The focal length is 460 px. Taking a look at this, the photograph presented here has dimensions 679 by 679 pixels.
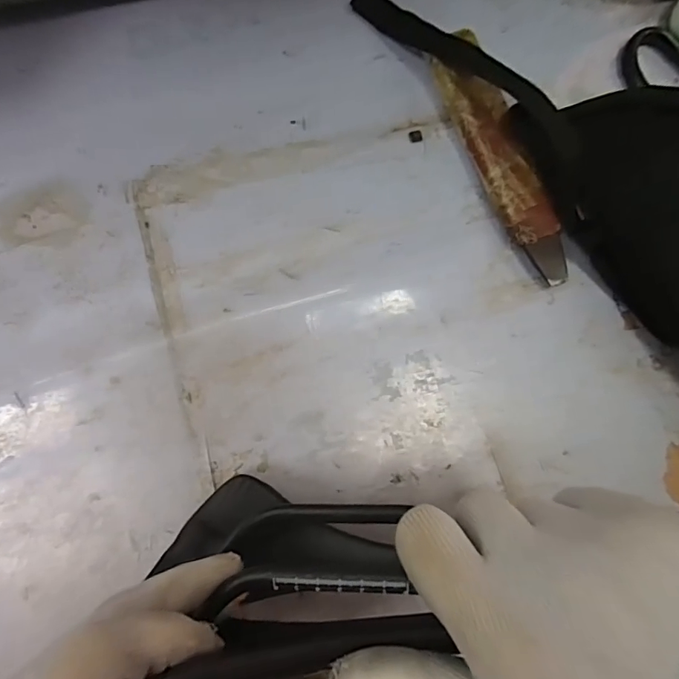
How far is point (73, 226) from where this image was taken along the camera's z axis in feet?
0.98

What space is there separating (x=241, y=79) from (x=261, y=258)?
13.1 cm

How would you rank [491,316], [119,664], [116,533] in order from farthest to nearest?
[491,316], [116,533], [119,664]

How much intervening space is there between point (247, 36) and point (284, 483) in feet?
1.02

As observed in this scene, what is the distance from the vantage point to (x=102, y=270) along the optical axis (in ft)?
0.98

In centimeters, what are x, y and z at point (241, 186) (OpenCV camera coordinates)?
(-6.8, -10.4, 31.8)

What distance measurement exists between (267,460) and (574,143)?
278 mm

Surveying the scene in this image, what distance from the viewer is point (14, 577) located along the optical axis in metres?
0.26

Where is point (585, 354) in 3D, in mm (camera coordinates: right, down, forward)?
(163, 11, 322)

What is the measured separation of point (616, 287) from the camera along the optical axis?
1.085ft

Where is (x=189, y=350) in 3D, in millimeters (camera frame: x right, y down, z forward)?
(-97, 7, 293)

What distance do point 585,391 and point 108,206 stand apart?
0.34 m

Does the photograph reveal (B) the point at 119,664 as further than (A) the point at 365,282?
No

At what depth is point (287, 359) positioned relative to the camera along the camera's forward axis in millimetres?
301

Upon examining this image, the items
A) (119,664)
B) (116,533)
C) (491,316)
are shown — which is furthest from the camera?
(491,316)

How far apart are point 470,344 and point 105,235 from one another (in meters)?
0.25

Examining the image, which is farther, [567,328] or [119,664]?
[567,328]

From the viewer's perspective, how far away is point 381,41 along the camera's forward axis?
34.6cm

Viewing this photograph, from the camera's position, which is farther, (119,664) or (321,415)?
(321,415)

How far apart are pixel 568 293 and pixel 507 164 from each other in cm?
9.6

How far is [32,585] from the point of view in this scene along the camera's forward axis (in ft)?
0.85

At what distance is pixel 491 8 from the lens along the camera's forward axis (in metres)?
0.36

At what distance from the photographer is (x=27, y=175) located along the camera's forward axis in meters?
0.30
